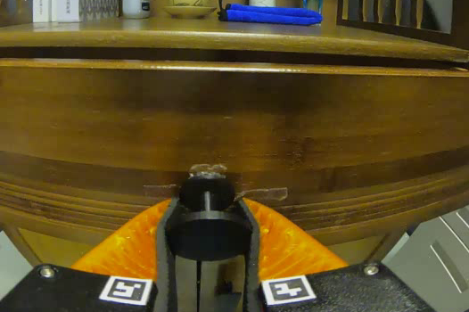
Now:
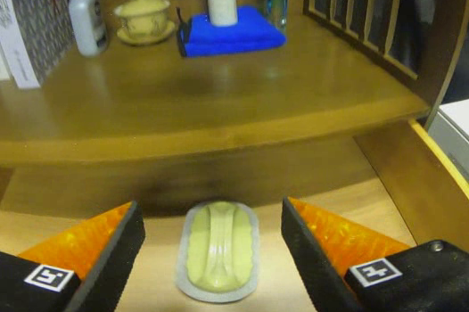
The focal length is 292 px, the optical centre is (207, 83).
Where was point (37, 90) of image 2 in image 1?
[74, 23]
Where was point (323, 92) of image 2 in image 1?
[361, 36]
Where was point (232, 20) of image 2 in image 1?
[270, 5]
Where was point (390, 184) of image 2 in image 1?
hidden
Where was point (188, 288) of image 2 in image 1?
hidden
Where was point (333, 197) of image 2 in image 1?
hidden
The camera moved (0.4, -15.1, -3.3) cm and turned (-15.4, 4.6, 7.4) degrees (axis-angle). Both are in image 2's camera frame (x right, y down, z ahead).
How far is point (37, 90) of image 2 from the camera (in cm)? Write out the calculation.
Same point in image 1: (74, 23)
Lens distortion: too large to triangulate
Estimated depth ≈ 30.9 cm
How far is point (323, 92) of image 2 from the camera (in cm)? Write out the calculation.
Same point in image 1: (361, 36)
Lens distortion: too large to triangulate
Estimated depth ≈ 28.0 cm
